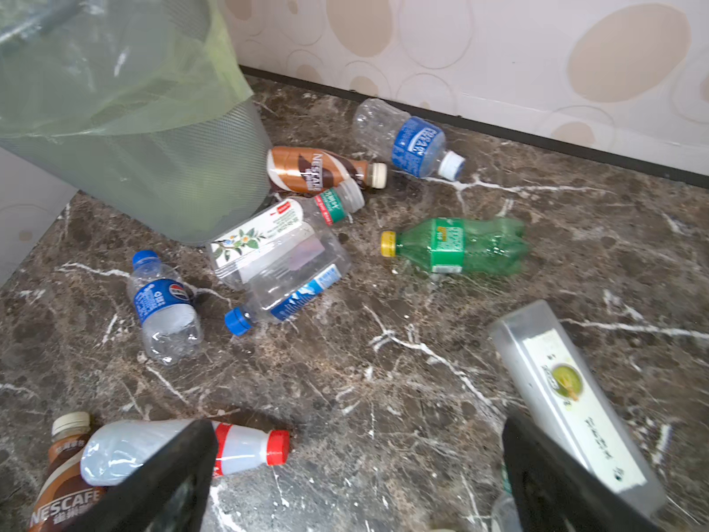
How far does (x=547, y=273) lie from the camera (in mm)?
357

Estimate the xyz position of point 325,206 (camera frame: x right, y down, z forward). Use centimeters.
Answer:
(-3.7, -7.1, 38.0)

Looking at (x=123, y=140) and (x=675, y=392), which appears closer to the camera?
(x=123, y=140)

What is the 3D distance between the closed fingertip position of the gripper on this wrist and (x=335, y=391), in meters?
0.269

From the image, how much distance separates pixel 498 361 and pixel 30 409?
23.56 inches

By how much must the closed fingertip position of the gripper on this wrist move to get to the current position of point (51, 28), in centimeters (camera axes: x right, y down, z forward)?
(-18.0, -18.1, 8.3)

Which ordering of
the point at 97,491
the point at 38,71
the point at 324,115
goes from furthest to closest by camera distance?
1. the point at 324,115
2. the point at 97,491
3. the point at 38,71

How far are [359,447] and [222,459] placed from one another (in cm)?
14.1

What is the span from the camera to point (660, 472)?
11.00 inches

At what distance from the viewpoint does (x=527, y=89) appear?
407 mm

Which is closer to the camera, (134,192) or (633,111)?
(134,192)

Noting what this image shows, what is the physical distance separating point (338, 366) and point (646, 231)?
0.405 meters

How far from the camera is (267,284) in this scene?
35.1 cm

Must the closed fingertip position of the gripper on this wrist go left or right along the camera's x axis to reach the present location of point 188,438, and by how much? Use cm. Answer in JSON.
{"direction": "left", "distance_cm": 4.7}

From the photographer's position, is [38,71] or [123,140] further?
[123,140]

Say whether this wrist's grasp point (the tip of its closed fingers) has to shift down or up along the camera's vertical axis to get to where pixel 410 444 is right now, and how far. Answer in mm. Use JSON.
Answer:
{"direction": "down", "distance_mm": 129}

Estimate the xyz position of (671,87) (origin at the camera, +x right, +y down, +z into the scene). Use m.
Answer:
(0.364, -0.192, 0.333)

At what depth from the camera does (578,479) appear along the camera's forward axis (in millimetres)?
67

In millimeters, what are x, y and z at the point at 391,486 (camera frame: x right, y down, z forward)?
(38, 213, 309)

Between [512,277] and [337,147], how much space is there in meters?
0.310

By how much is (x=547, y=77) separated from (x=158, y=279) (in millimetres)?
558

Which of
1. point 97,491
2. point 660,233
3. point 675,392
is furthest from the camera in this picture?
point 660,233

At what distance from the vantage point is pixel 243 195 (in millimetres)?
395

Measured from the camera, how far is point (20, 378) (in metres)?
0.418

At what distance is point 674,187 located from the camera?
1.209 feet

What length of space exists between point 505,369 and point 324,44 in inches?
20.58

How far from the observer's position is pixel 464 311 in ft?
1.172
